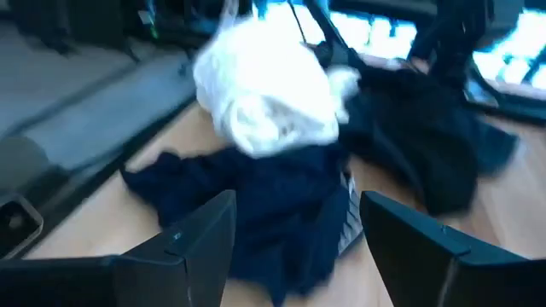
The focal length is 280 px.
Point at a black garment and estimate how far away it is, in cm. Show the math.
Location: (412, 131)
Edge pixels: (361, 91), (476, 177)
Span in the image = sqrt((476 - 361)**2 + (177 - 91)**2) = 144 px
Actual span ~ 16.9 cm
Distance = focal length * actual span / span in the image = 280 * 16.9 / 144 = 32.9 cm
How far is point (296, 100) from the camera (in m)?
0.277
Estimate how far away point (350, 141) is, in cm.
33.6
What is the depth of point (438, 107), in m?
0.314
